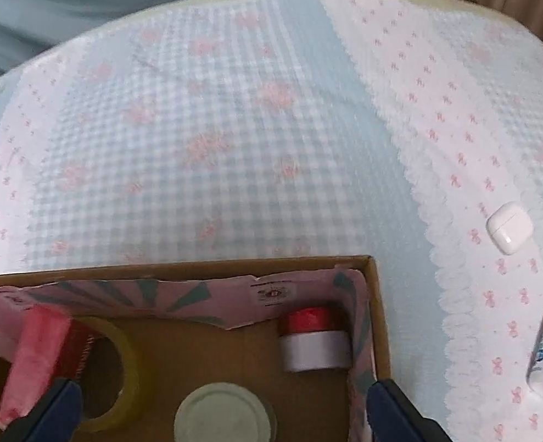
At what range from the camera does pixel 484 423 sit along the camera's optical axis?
0.202m

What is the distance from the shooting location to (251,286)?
20.0 centimetres

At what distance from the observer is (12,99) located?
1.539 feet

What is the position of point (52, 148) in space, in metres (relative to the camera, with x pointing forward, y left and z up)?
(0.380, 0.288, 0.112)

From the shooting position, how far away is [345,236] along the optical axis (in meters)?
0.288

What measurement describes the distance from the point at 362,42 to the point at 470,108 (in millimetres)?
169

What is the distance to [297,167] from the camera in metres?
0.324

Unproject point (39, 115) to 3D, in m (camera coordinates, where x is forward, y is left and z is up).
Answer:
(0.423, 0.352, 0.187)

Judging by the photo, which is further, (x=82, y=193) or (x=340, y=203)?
(x=82, y=193)

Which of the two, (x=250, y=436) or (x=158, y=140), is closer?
(x=250, y=436)

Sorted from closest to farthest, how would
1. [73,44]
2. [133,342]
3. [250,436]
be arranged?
[250,436], [133,342], [73,44]

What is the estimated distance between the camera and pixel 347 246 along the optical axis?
28.4 cm

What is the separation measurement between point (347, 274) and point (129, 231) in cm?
21.7

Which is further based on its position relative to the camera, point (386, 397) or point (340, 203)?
point (340, 203)

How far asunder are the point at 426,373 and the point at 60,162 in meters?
0.460

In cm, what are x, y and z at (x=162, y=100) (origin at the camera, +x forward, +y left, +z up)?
(38.8, 12.9, 15.5)

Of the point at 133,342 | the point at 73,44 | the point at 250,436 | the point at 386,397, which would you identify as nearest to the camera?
the point at 386,397

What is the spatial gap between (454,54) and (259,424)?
20.66 inches

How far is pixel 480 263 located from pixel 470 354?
84mm

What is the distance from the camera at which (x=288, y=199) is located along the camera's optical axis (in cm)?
30.8

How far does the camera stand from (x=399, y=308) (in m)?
0.256

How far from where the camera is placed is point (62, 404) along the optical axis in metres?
0.072

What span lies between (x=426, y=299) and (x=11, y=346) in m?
0.366
